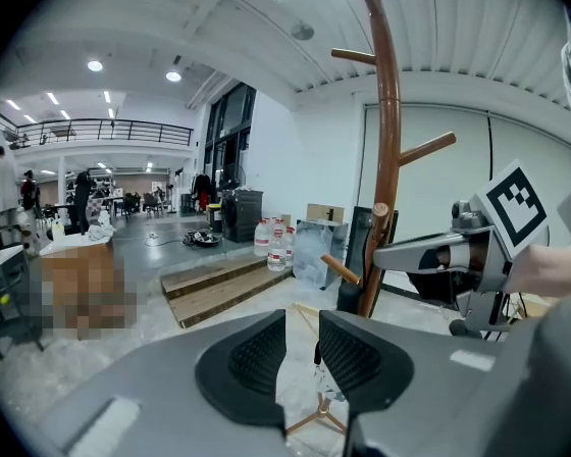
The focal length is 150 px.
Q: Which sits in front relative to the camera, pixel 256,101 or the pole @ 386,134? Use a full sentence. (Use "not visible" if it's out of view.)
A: In this photo, of pixel 256,101 and the pole @ 386,134, the one closer to the camera is the pole @ 386,134.
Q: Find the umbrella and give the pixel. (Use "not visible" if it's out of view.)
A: not visible
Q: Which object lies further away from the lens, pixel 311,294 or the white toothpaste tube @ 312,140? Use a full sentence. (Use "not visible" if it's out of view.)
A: not visible
